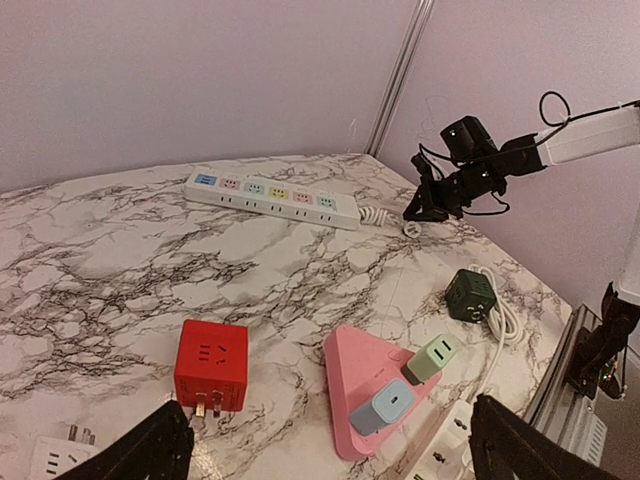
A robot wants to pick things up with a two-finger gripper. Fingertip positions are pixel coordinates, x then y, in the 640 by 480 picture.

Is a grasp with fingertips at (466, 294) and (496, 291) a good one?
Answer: No

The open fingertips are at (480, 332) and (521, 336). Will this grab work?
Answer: Yes

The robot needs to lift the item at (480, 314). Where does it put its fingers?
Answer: [[488, 337], [520, 346]]

